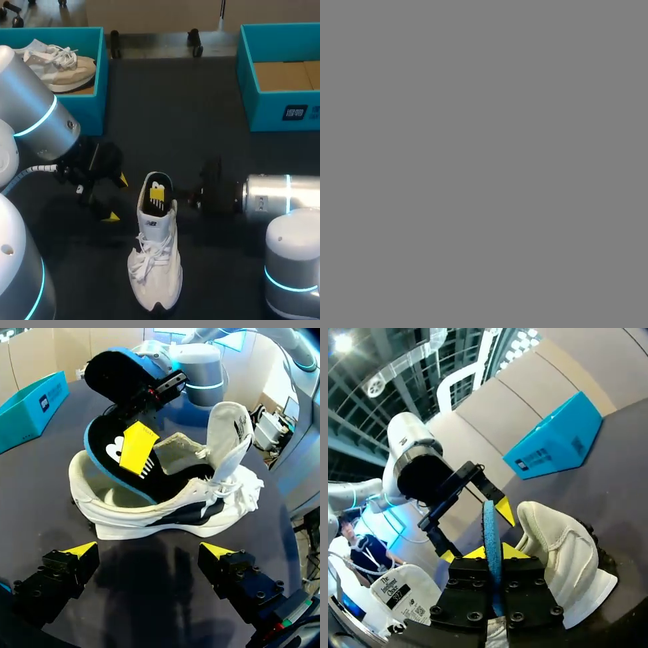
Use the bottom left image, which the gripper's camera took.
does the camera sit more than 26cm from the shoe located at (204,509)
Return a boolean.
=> False
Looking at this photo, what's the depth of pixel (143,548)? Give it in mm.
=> 185
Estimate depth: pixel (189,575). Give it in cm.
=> 17.1
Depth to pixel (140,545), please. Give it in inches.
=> 7.4
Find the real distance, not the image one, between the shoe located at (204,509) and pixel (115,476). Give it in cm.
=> 10.0
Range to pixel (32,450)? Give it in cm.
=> 25.9
